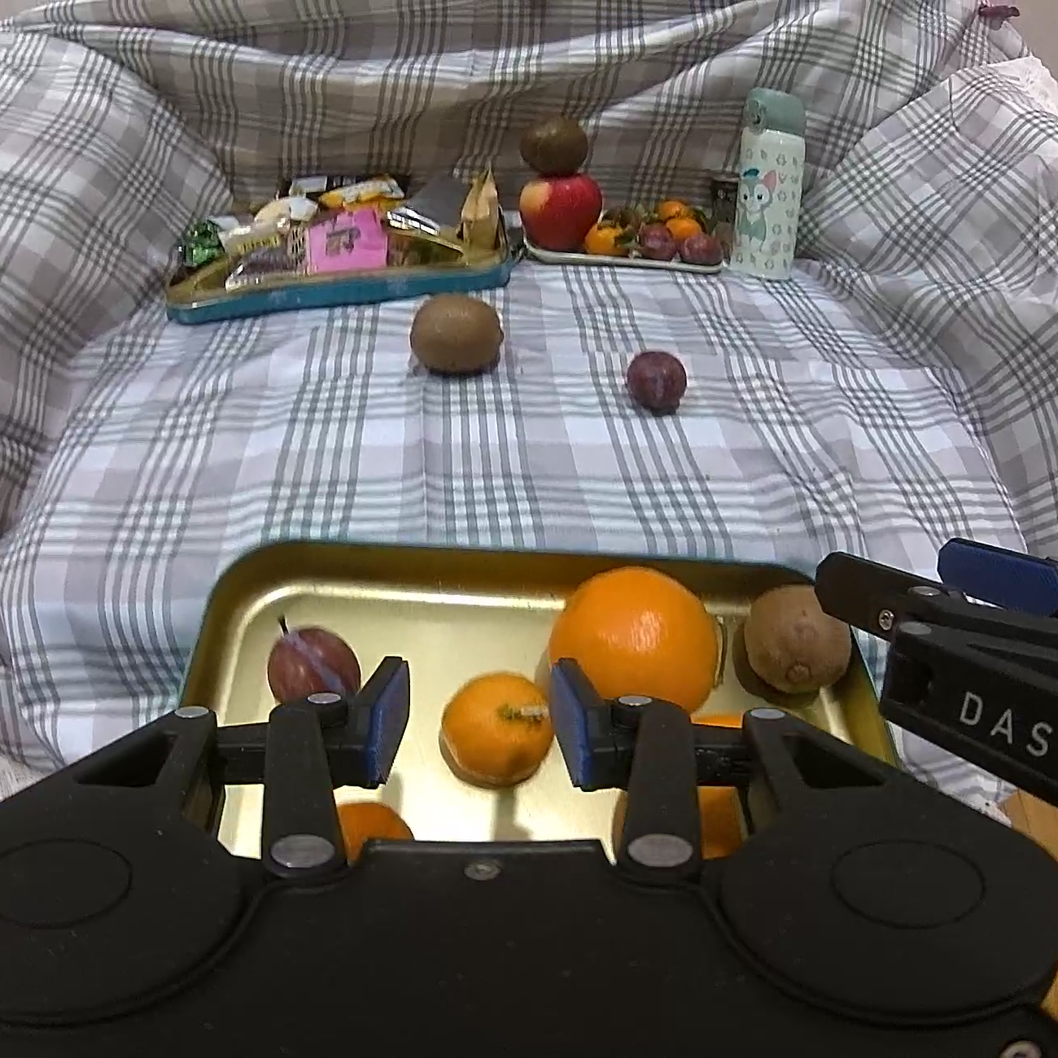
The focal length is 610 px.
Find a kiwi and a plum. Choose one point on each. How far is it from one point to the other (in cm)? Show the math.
Kiwi: at (797, 648), depth ≈ 24.7 cm
Plum: at (657, 380), depth ≈ 34.8 cm
Difference in the image plane ≈ 14.9 cm
Depth difference = 34.8 - 24.7 = 10.1 cm
Straight-line distance = √(difference in the image plane² + depth difference²) = √(14.9² + 10.1²) = 18.0 cm
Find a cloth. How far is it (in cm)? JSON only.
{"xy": [52, 465], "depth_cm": 34.0}
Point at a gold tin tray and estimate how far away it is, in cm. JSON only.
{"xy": [463, 615], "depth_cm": 28.7}
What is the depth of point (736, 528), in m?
0.305
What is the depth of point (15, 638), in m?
0.276
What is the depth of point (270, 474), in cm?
33.0
